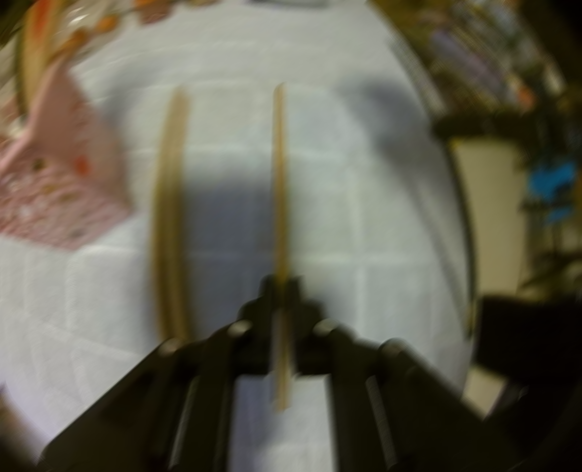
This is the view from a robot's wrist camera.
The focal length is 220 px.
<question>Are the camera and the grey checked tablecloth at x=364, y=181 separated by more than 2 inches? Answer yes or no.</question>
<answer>yes</answer>
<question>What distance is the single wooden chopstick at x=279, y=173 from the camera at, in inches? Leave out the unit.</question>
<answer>5.6</answer>
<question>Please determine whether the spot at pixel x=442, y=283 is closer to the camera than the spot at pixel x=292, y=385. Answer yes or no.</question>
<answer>no</answer>
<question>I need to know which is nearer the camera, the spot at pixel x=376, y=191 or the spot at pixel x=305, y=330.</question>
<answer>spot at pixel x=305, y=330</answer>
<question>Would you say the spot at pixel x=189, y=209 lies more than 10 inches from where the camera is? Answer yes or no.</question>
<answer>no</answer>
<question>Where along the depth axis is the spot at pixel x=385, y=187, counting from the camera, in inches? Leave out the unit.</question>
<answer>6.2</answer>
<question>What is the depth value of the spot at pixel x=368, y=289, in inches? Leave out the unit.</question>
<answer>5.5</answer>
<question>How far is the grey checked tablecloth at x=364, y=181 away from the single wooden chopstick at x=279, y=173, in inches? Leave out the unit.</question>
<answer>2.5</answer>
